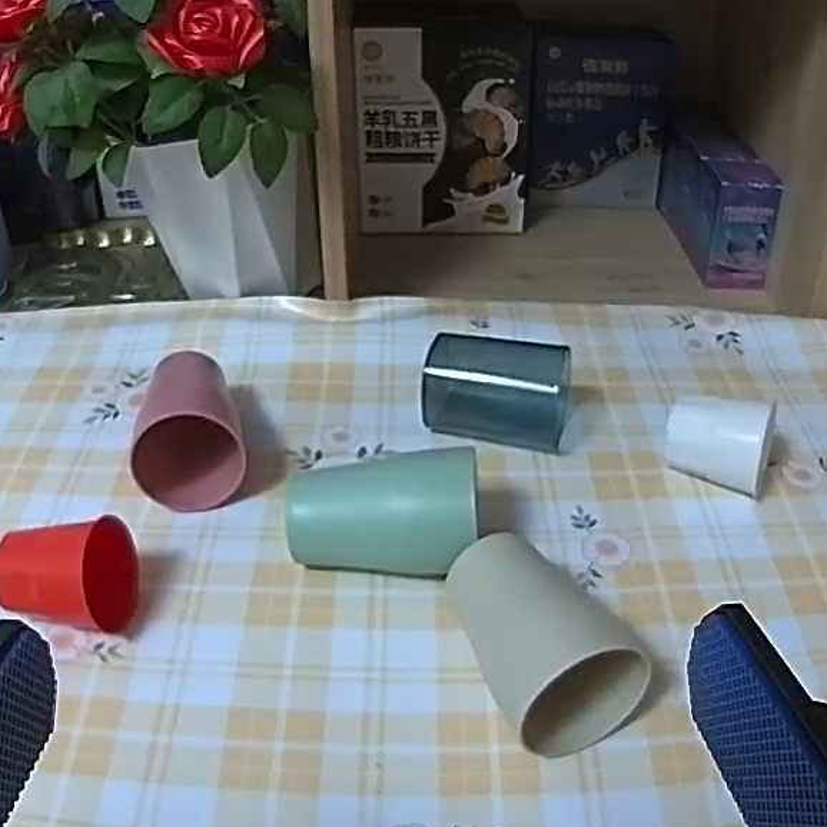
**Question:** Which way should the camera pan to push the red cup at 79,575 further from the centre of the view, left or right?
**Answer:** right

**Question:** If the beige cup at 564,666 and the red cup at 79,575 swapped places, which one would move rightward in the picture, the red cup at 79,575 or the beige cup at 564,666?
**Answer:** the red cup

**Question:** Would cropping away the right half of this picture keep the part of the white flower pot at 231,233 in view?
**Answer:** yes

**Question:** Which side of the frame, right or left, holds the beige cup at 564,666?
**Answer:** right

